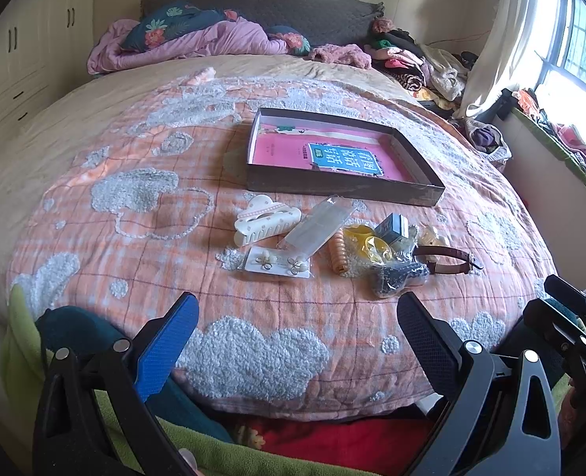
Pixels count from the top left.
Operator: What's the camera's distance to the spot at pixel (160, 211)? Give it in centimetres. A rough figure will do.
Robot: 27 cm
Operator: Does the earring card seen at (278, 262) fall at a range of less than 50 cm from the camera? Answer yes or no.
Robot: Yes
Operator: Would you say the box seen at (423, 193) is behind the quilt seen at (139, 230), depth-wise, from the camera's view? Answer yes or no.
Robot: Yes
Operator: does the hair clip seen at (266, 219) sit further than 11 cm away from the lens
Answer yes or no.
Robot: Yes
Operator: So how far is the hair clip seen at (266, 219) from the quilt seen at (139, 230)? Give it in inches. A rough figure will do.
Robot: 6 in
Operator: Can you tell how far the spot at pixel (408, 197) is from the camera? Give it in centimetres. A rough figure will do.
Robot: 33 cm
